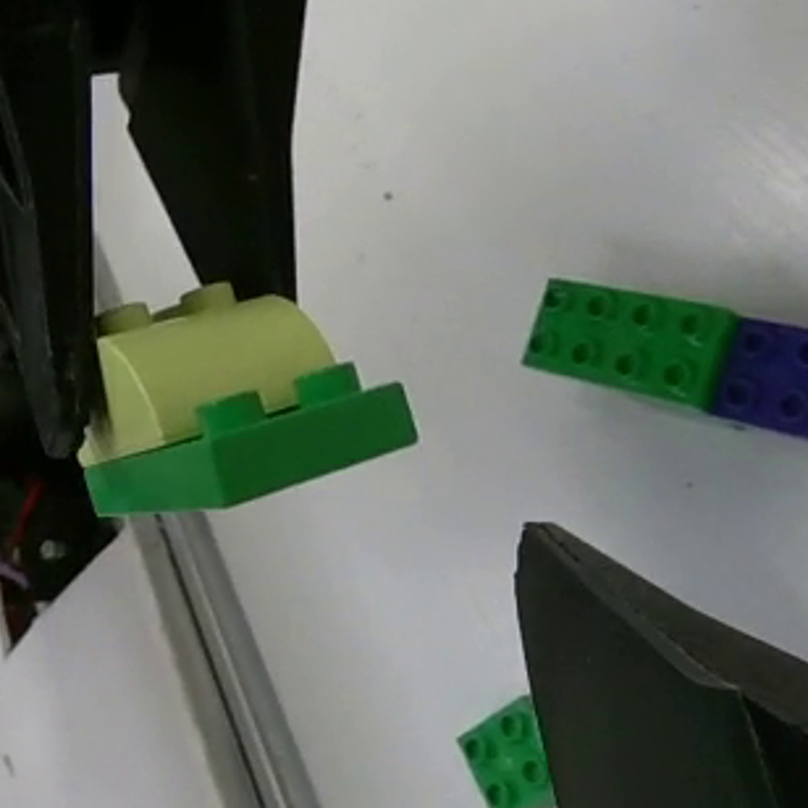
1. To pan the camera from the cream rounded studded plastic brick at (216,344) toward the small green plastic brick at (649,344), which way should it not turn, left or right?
left
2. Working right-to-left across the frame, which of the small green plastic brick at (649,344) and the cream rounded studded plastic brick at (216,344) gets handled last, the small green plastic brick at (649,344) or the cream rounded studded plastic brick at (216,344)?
the cream rounded studded plastic brick
